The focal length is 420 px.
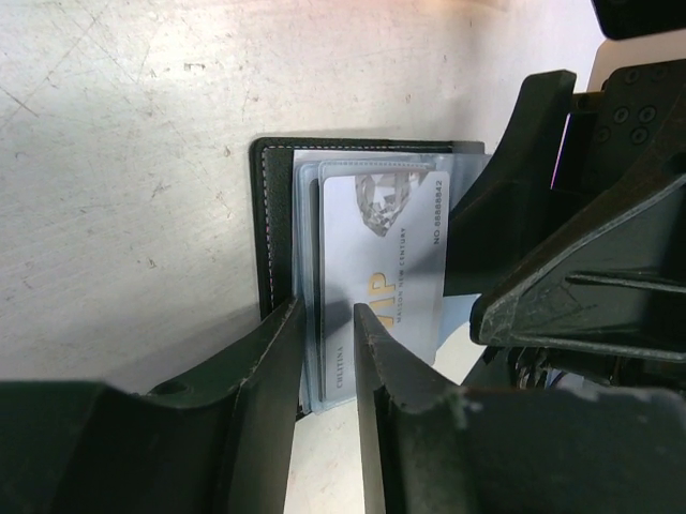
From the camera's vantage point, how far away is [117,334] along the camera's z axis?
0.107m

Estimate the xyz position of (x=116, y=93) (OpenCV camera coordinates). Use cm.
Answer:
(-5.4, -4.0, 10.0)

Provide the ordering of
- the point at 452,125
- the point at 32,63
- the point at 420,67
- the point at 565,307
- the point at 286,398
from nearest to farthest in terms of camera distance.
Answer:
the point at 32,63
the point at 286,398
the point at 565,307
the point at 420,67
the point at 452,125

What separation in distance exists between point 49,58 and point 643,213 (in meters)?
0.167

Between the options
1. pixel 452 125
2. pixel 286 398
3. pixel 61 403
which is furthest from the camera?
pixel 452 125

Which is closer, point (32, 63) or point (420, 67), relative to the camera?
point (32, 63)

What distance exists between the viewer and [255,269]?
139 mm

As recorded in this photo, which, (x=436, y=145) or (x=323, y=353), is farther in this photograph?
(x=436, y=145)

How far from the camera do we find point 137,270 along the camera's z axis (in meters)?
0.109

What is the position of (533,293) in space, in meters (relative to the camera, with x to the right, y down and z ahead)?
(0.059, 0.010, 0.128)

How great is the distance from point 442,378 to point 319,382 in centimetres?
8.4

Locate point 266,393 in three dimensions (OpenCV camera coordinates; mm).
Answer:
(-15, 27, 86)

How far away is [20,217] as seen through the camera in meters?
0.089

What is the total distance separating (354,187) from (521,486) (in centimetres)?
12.1

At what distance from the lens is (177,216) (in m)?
0.116

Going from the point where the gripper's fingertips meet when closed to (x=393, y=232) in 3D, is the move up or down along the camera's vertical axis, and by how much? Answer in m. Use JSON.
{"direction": "up", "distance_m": 0.028}

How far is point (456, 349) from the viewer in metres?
0.276

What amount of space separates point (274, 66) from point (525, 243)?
0.129 metres

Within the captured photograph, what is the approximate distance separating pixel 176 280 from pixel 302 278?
4.3 centimetres

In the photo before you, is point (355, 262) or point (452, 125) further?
point (452, 125)

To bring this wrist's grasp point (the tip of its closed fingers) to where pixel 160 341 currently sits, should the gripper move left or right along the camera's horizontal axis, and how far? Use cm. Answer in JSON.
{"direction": "left", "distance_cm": 4.5}

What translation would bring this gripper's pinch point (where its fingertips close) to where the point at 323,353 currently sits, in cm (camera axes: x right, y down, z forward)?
(-0.1, 1.7, 0.6)

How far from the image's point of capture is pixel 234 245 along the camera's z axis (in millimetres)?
132

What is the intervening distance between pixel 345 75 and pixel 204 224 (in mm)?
83

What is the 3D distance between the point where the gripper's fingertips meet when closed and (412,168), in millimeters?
62

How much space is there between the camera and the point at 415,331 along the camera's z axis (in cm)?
17.7

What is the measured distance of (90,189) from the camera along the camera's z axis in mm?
98
